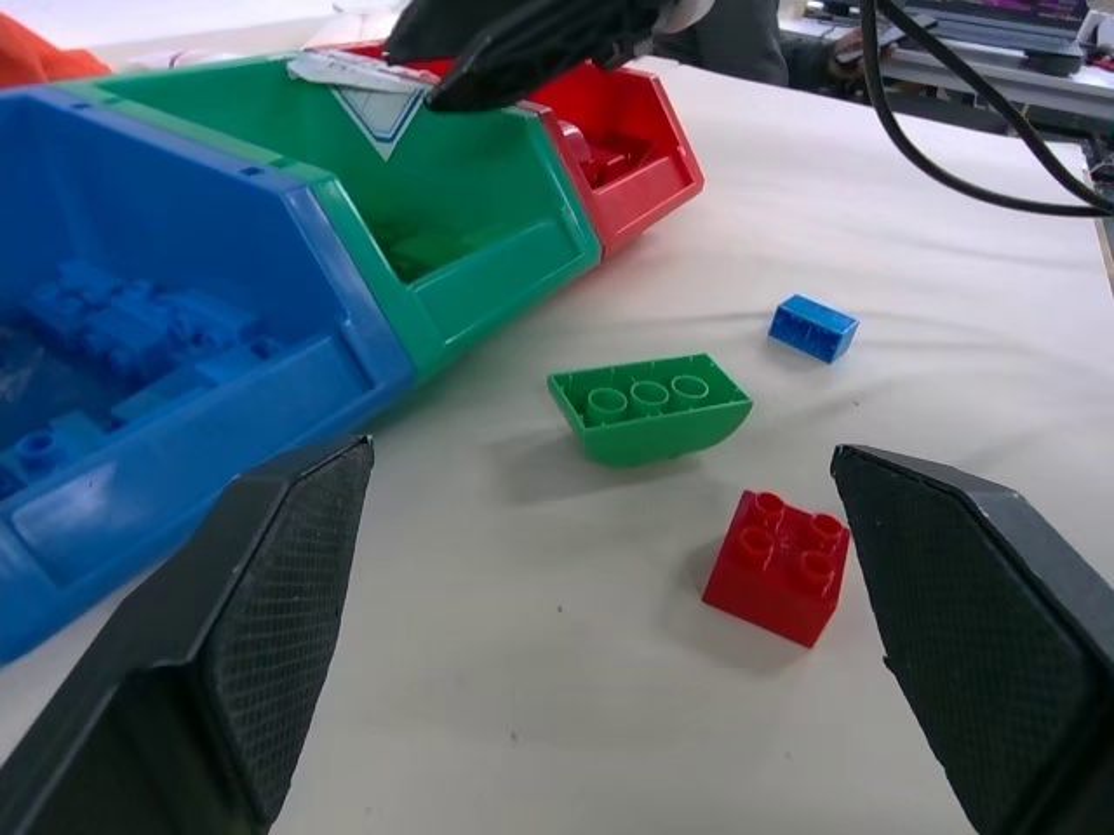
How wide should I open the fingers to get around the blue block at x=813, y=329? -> 0.8 inches
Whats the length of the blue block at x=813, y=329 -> 1.3 inches
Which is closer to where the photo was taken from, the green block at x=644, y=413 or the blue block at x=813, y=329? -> The green block
